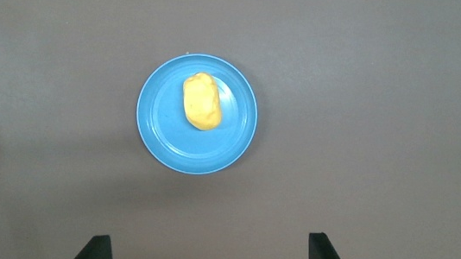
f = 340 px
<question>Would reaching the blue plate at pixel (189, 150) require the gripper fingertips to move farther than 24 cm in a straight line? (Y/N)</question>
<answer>Y</answer>
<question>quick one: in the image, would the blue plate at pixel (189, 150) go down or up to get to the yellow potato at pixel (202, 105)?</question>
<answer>up</answer>
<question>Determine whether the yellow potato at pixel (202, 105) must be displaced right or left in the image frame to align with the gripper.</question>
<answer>right</answer>
